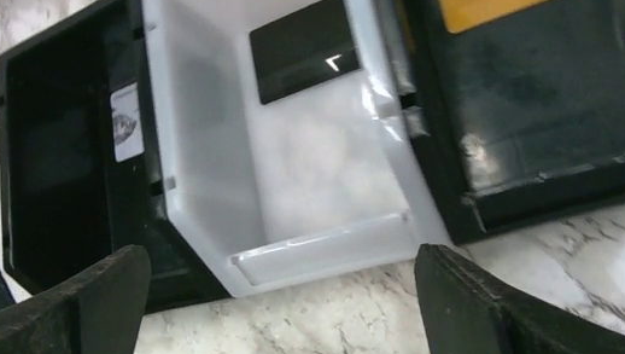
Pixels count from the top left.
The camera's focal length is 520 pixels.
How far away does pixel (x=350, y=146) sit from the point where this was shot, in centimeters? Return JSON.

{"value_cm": 30.5}

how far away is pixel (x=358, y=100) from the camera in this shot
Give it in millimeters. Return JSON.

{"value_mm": 308}

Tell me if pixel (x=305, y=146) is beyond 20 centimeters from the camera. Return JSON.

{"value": true}

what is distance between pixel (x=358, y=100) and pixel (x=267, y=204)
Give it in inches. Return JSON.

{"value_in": 3.3}

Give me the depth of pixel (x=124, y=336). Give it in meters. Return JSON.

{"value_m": 0.123}

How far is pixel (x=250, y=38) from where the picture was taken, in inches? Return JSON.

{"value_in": 13.6}

